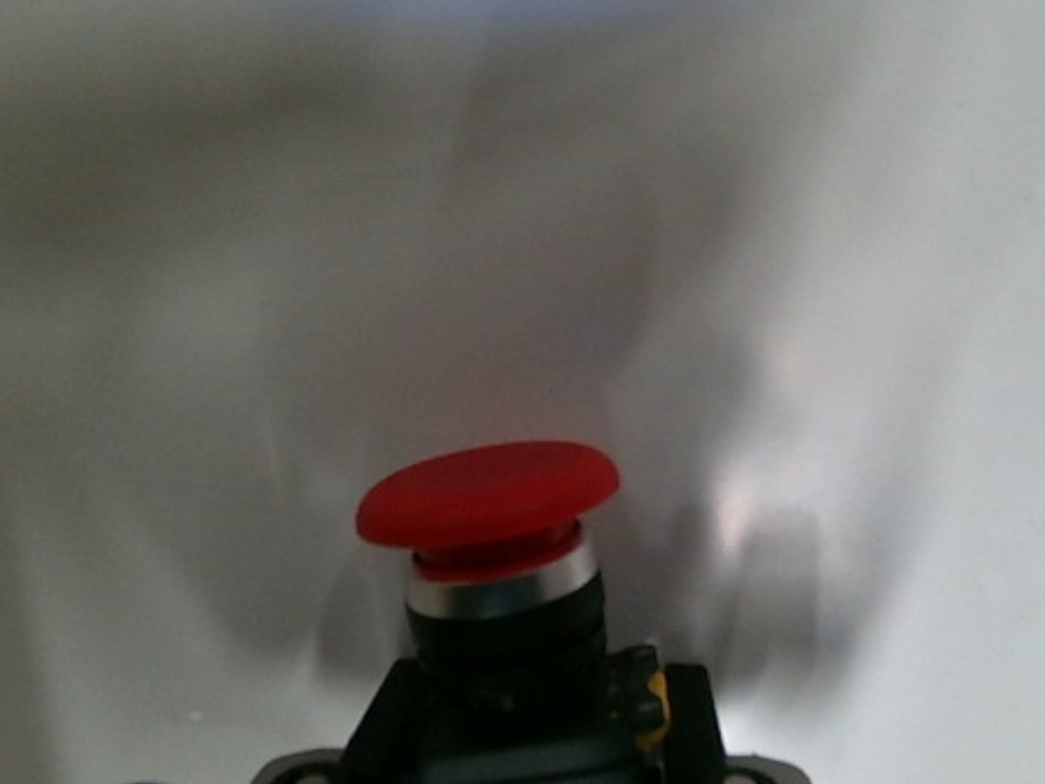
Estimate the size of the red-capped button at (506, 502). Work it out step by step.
Physical size ≈ 3.9 cm
Edges: (357, 523), (615, 488)
Apparent size = √((615 - 357)² + (523 - 488)²) = 260 px
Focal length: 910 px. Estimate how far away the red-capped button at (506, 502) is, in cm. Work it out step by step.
Depth = focal length · physical size / apparent size = 910 · 3.9 / 260 = 13.7 cm
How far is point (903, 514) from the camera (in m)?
0.156
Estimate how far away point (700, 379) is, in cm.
15.4
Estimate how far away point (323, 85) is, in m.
0.152
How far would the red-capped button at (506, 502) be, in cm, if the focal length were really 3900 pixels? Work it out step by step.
Depth = focal length · physical size / apparent size = 3900 · 3.9 / 260 = 58.5 cm
